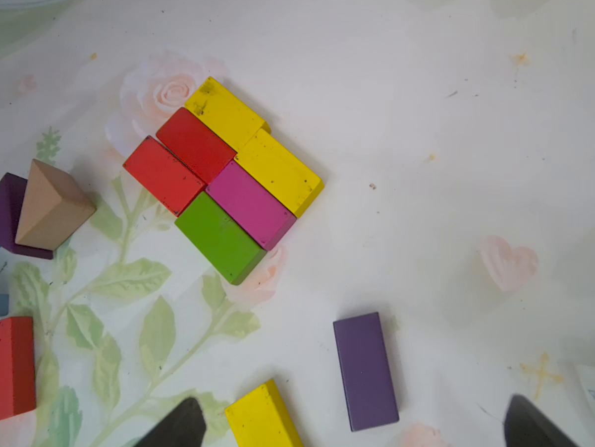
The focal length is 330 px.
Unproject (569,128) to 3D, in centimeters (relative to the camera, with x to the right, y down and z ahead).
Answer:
(19.6, -6.4, 21.0)

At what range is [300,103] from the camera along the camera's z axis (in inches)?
10.44

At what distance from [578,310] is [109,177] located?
351 millimetres

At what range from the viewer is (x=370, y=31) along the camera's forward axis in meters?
0.264

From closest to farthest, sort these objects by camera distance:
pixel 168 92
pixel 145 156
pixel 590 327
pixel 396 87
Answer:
pixel 590 327, pixel 396 87, pixel 145 156, pixel 168 92

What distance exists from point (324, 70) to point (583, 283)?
0.235 meters

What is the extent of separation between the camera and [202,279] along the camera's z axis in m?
0.253

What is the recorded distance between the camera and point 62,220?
27.1 cm

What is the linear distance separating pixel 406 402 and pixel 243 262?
0.442 ft

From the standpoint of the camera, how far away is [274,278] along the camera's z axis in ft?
0.789

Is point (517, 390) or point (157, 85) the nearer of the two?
point (517, 390)

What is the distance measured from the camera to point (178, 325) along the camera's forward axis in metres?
0.250

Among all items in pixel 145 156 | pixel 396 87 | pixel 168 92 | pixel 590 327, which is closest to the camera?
pixel 590 327

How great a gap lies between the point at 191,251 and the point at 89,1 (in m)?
0.247

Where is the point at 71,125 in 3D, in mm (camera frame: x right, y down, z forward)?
(-182, -76, 311)

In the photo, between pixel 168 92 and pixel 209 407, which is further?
pixel 168 92

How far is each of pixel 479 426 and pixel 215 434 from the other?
168 mm

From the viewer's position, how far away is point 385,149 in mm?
240

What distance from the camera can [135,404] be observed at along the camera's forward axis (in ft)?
0.807

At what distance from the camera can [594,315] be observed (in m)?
0.184

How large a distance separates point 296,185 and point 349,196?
0.128 ft

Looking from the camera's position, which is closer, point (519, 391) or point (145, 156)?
point (519, 391)

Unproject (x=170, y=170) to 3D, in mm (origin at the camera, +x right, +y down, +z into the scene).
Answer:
(-89, -36, 262)
